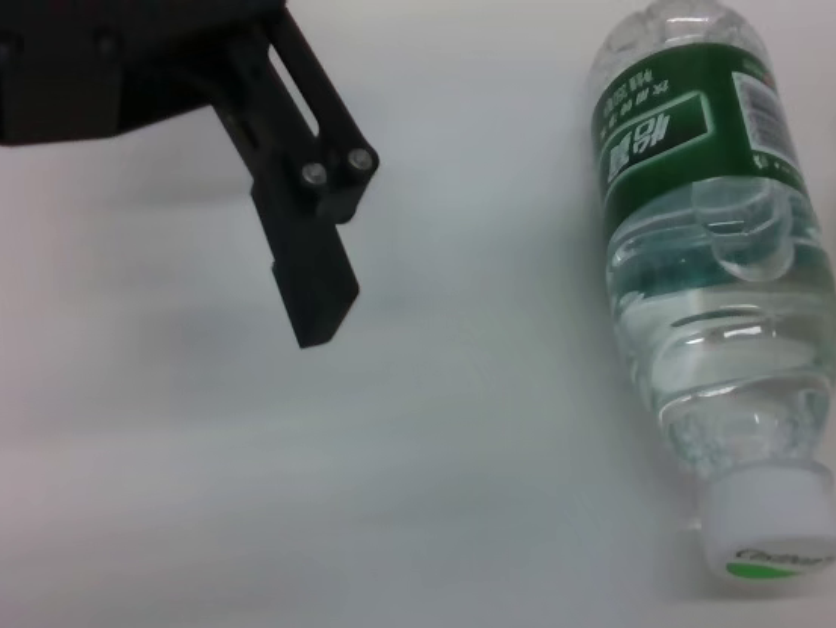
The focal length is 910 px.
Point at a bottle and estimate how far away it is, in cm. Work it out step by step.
Position in the image: (720, 276)
Endpoints: (611, 309), (829, 269)
Size in the image = sqrt((829 - 611)^2 + (309 - 269)^2) = 222 px
Physical size ≈ 5.7 cm
Distance = focal length * physical size / size in the image = 910 * 5.7 / 222 = 23.4 cm
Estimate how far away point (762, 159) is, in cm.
24.8
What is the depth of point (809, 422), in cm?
22.5
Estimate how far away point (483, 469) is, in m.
0.261
